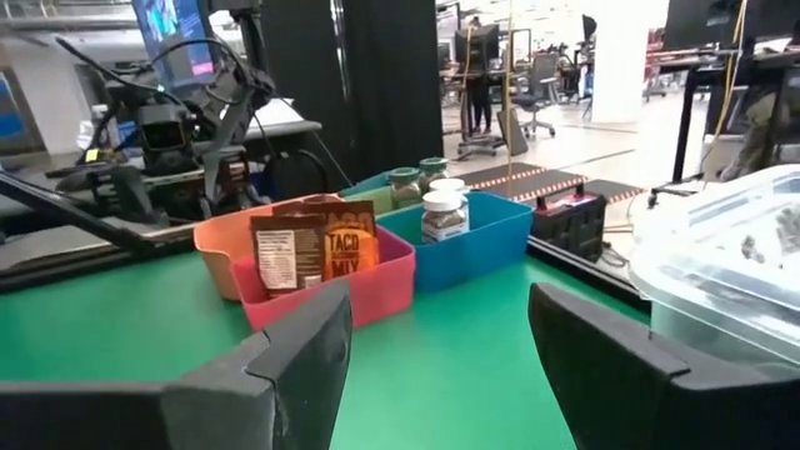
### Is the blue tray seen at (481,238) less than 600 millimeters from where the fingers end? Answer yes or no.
yes

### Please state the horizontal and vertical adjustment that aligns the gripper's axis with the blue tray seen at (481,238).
right 79 millimeters and down 127 millimeters

